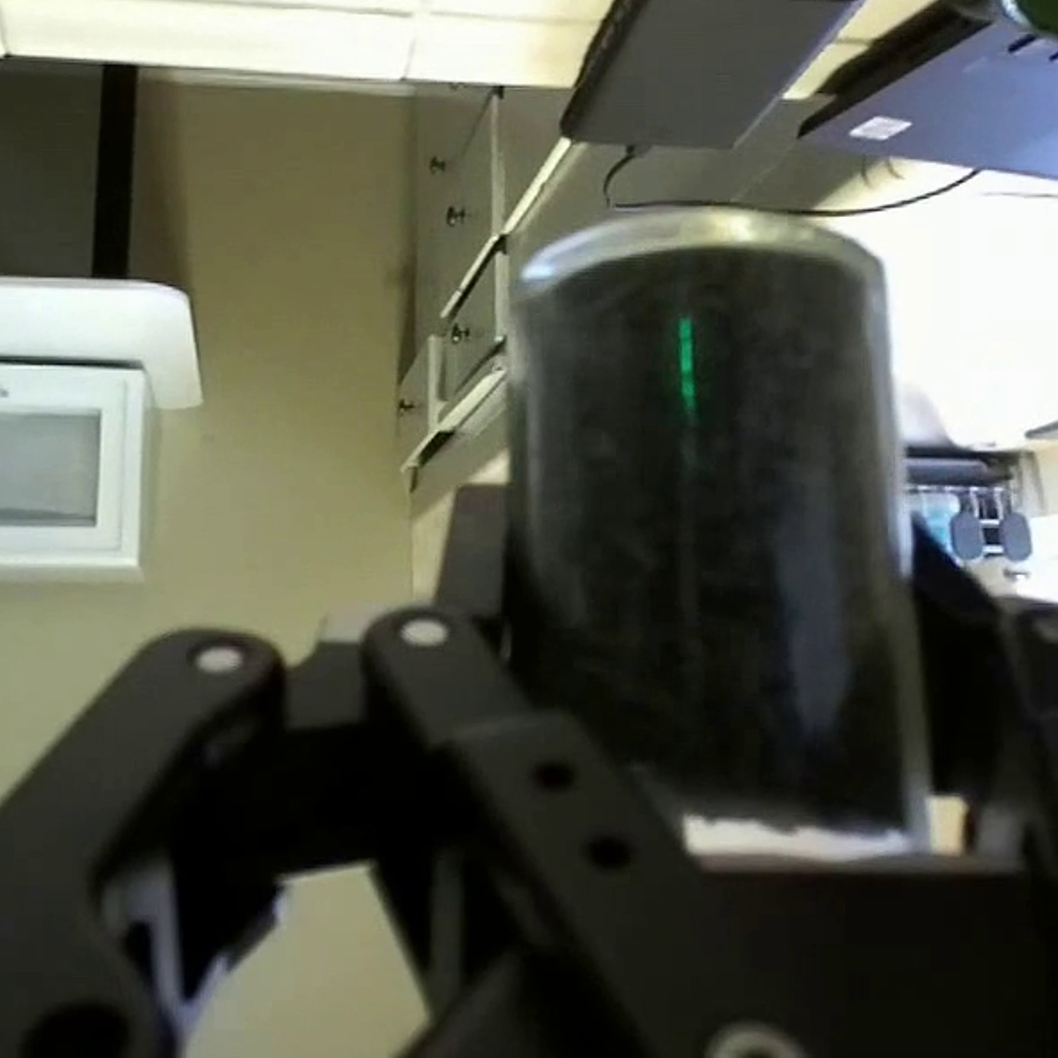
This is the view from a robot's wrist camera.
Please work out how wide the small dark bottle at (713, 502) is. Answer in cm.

4 centimetres

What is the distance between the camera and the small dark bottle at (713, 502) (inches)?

5 inches

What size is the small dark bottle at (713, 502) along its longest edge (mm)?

61 millimetres

